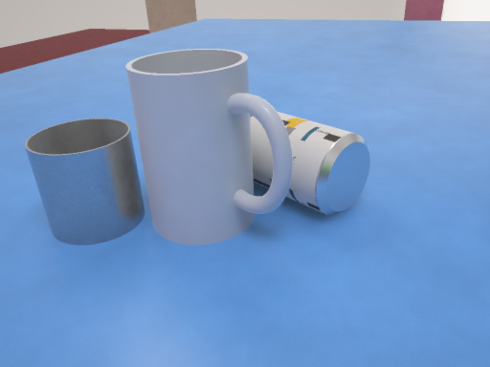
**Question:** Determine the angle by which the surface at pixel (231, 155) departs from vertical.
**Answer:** 0 degrees.

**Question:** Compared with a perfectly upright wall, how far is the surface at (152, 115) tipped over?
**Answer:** 0 degrees.

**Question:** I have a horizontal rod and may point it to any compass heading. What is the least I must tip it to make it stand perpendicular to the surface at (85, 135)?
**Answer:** 0 degrees.

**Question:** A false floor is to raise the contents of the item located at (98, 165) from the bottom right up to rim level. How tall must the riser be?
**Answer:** 55 mm.

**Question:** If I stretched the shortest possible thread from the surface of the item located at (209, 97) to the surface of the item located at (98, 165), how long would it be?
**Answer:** 6 mm.

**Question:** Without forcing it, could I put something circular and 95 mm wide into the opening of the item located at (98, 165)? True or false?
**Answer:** False.

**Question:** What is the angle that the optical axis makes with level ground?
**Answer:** 28 degrees.

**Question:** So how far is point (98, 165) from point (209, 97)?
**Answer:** 76 mm.

